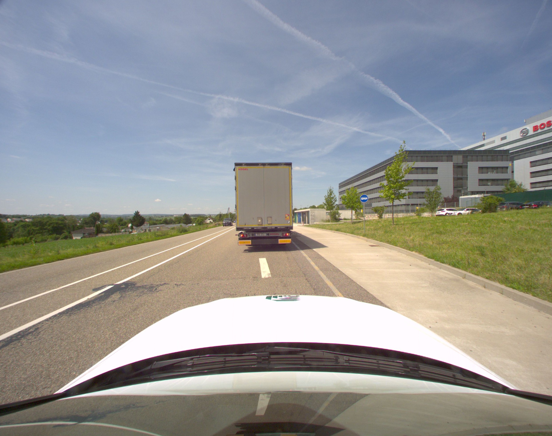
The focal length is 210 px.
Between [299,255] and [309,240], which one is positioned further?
[309,240]

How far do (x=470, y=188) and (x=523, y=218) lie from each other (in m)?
80.7

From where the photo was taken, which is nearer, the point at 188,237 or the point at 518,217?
the point at 518,217

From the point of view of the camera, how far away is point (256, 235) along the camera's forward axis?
9.29m

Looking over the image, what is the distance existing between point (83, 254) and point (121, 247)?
9.06 feet

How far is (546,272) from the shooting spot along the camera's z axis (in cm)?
398

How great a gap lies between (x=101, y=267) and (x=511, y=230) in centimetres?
1565

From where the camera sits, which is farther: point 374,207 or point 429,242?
point 374,207

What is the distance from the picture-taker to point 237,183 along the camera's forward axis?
909 cm

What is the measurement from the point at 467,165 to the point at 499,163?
11093 millimetres

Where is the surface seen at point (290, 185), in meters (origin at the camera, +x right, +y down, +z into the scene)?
(0.48, -1.39, 9.15)

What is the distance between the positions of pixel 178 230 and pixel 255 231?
21.5 meters

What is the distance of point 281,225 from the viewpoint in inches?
359

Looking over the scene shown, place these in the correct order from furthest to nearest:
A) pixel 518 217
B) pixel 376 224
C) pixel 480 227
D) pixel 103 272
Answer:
pixel 376 224, pixel 518 217, pixel 480 227, pixel 103 272

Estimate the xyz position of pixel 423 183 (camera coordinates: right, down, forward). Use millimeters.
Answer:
(49791, -11245, 71450)

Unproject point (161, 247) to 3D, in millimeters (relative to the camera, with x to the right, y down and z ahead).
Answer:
(-7127, 1802, 12450)

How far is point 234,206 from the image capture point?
8.90 metres

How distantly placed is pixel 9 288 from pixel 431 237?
14.1 meters

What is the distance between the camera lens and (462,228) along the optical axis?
1001 centimetres

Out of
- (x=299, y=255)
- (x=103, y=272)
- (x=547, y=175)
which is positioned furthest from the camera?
(x=547, y=175)

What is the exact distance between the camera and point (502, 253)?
565 centimetres

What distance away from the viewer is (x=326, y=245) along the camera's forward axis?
1081 centimetres

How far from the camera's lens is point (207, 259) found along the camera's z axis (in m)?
7.75
